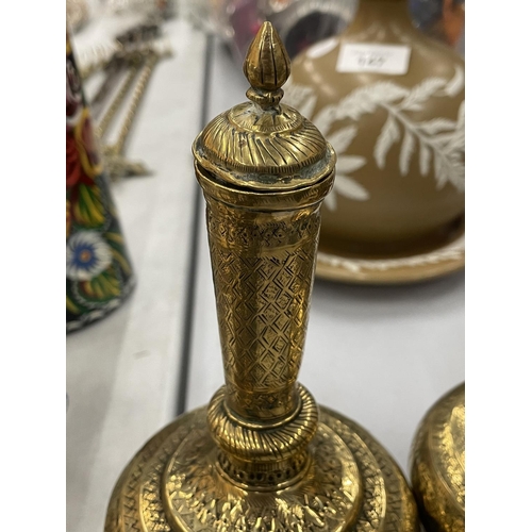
Report the point-to-point distance between the pointed brass finial located at <266, 67> and the beige ceramic plate located at <394, 266>. Measure in metres. Just the number. Answer: 0.307
Of the beige ceramic plate located at <394, 266> and the pointed brass finial located at <266, 67>, which one is farther from the camera? Answer: beige ceramic plate
Please identify which of the vase lid located at <265, 129> and the spot at <353, 389> is nearest the camera. Answer: vase lid located at <265, 129>
Estimate how far from the lens the spot at <180, 216> is. Measure in metres. Just the number. Answer: 0.788
What is the distance between the camera and the spot at <132, 302>, in metres? Just the number. Answer: 0.691
